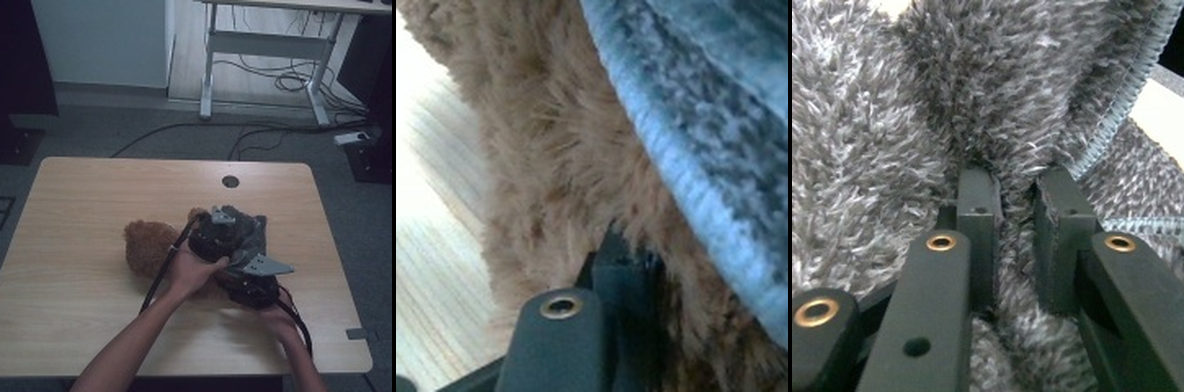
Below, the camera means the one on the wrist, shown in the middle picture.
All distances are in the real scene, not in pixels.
The segment joining the point at x=571, y=308 and the point at x=498, y=340 has a length of 8.8 centimetres.
Between the point at x=571, y=308 and the point at x=498, y=340, the lens is nearest to the point at x=571, y=308.
Of the two, the point at x=412, y=294 and the point at x=651, y=312, the farther is the point at x=412, y=294.
In camera coordinates, the point at x=731, y=237 has a depth of 6.6 centimetres.
